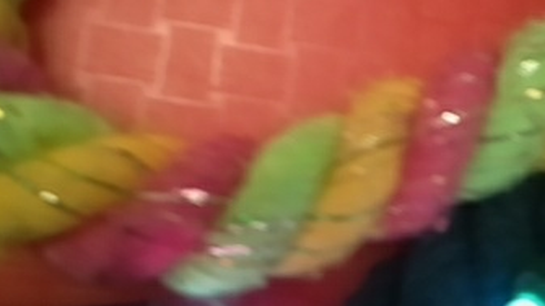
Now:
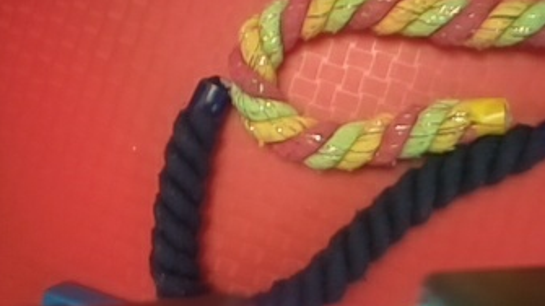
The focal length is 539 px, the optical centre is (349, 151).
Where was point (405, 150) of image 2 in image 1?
[472, 183]
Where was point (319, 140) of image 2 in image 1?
[204, 205]
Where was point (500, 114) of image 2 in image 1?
out of view
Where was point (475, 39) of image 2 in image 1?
out of view
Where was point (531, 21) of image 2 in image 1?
out of view
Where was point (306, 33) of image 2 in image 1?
out of view
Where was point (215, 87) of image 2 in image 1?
out of view
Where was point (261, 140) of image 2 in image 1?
out of view
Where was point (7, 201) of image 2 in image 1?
out of view
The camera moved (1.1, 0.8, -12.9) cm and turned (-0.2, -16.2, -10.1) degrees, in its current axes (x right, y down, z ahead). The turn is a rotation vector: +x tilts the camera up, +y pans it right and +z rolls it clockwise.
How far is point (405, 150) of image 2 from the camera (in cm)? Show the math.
Same point in image 1: (472, 183)
Lens distortion: small
Corrected for the turn = (472, 183) rotated by (0.2, 16.2, 10.1) degrees = (639, 223)
Shift in x = 639 - 405 = 234 px
Pixels from centre = 639 - 349 = 290 px
Depth = (focal length * move right - pixels from centre * move ahead) / shift = (539 * 1.1 - 290 * (-12.9)) / 234 = (592.9 - (-3741)) / 234 = 4333.9 / 234 = 18.5 cm
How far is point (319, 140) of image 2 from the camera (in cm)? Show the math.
Same point in image 1: (204, 205)
Lens distortion: small
Corrected for the turn = (204, 205) rotated by (0.2, 16.2, 10.1) degrees = (352, 189)
Shift in y = 189 - 140 = 49 px
Pixels from centre = 189 - 151 = 38 px
Depth = (focal length * move down - pixels from centre * move ahead) / shift = (539 * 0.8 - 38 * (-12.9)) / 49 = (431.2 - (-490.2)) / 49 = 921.4 / 49 = 18.8 cm
